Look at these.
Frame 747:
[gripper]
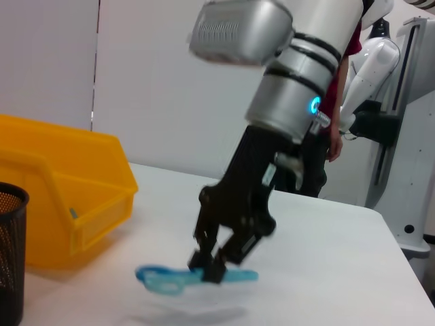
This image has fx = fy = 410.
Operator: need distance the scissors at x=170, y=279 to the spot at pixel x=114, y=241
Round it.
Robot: 17 cm
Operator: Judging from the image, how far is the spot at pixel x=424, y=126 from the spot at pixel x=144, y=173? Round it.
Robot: 153 cm
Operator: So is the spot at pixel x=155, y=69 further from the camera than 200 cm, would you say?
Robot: No
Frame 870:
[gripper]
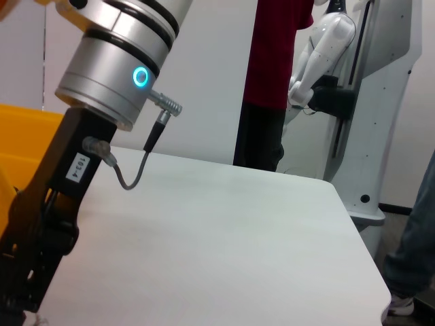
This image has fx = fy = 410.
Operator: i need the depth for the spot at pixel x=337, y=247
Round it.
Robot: 53 cm
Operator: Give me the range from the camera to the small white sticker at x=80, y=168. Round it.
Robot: 27 cm
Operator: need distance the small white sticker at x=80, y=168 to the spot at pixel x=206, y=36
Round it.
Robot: 59 cm
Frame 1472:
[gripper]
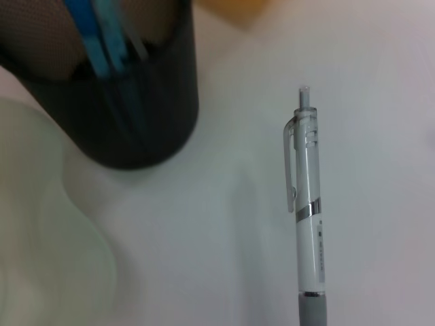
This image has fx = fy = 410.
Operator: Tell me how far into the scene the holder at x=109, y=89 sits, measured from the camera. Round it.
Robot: 15 cm
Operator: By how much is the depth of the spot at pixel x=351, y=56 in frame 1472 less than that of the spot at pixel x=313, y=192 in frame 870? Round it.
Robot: 47 cm
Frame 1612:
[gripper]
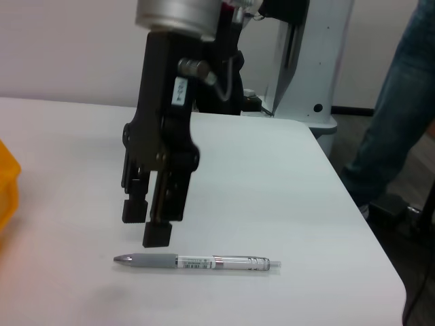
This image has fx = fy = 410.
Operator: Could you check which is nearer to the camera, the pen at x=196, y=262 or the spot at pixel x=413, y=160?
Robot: The pen at x=196, y=262
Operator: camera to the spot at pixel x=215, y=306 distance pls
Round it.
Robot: 34 cm
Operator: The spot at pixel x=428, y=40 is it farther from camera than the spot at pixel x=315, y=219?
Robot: Yes
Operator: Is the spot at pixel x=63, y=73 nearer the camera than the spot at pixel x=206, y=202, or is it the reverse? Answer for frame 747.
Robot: The spot at pixel x=206, y=202
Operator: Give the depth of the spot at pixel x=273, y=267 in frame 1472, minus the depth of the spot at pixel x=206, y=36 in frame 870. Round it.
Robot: -57 cm
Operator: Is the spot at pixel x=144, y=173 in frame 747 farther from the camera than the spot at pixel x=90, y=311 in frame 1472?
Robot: Yes
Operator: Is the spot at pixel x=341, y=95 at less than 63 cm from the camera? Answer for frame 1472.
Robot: Yes
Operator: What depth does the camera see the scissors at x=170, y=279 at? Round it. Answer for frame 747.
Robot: 35 cm
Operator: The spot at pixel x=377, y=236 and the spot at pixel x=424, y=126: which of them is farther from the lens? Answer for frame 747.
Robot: The spot at pixel x=424, y=126
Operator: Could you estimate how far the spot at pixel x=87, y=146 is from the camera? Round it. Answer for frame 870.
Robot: 27 cm
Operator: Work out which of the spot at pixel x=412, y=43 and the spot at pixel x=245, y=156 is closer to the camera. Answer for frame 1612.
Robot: The spot at pixel x=245, y=156
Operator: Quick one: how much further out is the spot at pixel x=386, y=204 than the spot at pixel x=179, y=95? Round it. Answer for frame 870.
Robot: 218 cm
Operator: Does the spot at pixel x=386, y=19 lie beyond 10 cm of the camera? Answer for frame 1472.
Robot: Yes
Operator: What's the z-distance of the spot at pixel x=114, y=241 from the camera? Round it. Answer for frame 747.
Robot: 50 cm
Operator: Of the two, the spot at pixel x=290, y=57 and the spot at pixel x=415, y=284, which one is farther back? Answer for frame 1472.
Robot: The spot at pixel x=290, y=57
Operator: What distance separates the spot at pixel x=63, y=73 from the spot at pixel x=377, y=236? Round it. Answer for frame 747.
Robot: 61 cm
